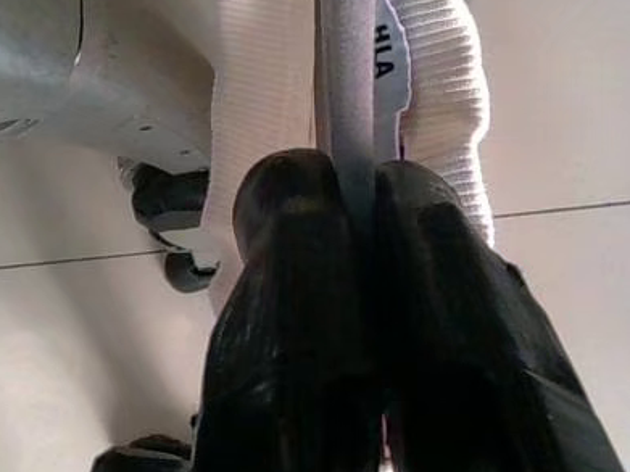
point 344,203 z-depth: 3 in
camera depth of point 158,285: 32 in
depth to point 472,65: 5 in
